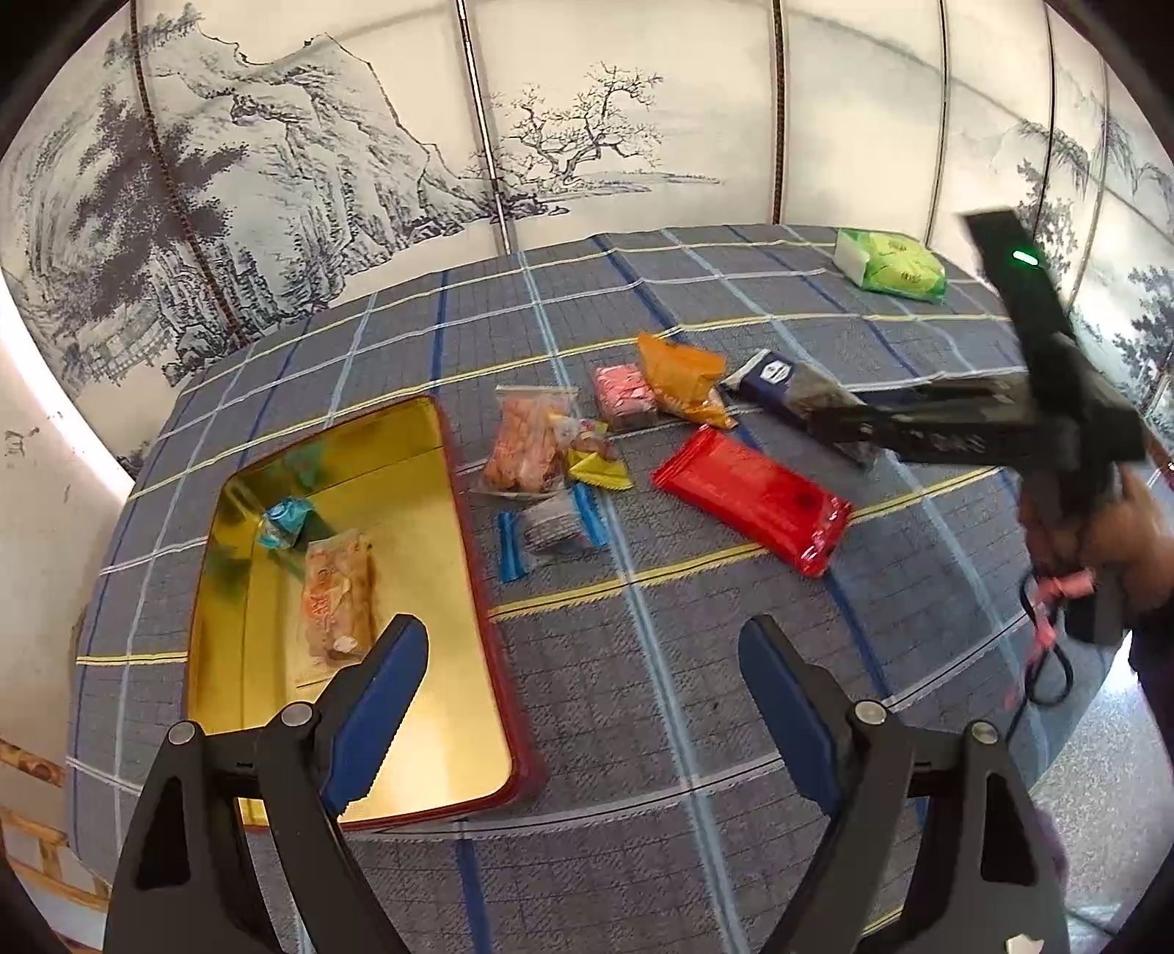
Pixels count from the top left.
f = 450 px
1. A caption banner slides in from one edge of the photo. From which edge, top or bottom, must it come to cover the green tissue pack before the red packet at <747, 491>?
Top.
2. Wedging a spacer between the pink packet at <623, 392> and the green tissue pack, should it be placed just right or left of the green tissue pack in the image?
Left.
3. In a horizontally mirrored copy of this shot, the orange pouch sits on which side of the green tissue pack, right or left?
Right.
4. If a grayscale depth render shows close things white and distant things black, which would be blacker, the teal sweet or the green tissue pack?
The green tissue pack.
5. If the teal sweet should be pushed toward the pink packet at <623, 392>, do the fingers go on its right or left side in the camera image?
Left.
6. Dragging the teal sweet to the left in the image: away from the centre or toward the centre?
Away from the centre.
